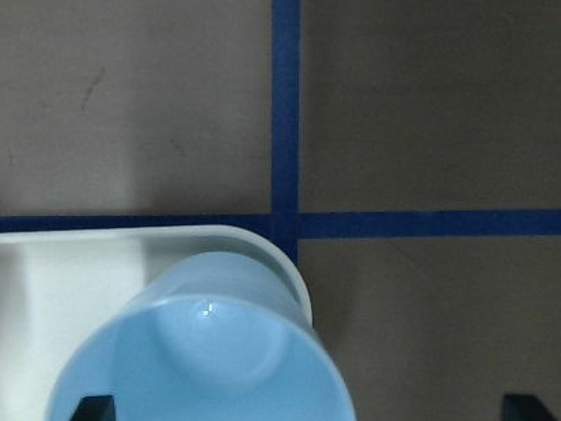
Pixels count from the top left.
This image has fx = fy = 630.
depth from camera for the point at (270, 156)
roughly 23 centimeters

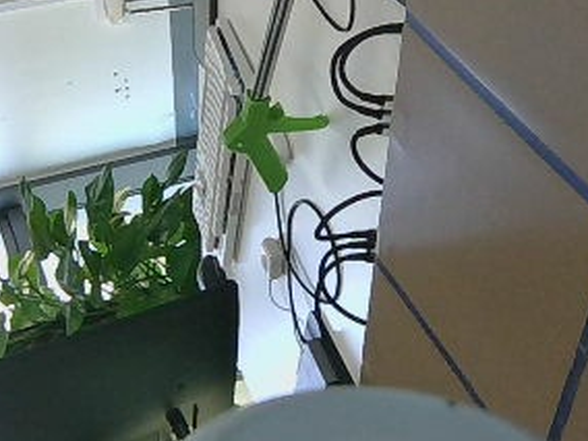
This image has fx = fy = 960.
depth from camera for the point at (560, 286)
roughly 59 centimeters

